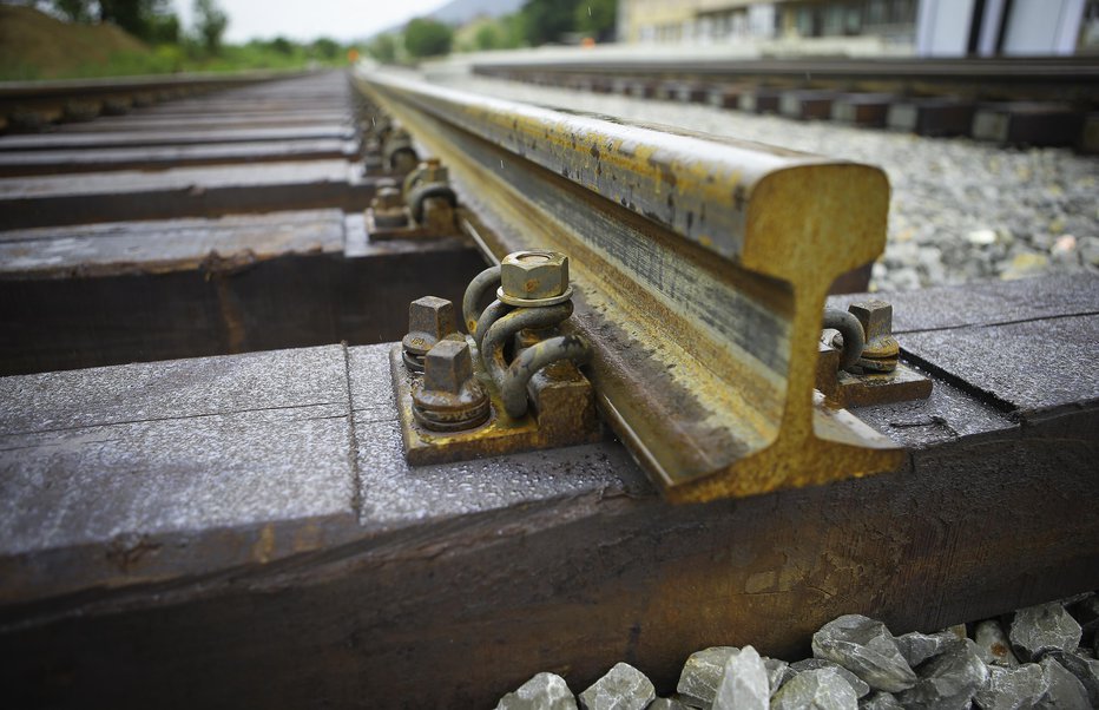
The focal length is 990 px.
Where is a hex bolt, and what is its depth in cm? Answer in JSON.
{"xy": [449, 389], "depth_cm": 53.4}
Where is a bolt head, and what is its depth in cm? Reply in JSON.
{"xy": [534, 274], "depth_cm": 54.5}
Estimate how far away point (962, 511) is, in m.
0.566
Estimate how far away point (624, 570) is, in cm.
51.6
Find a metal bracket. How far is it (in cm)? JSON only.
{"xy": [500, 428], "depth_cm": 53.1}
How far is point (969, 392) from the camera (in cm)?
59.5
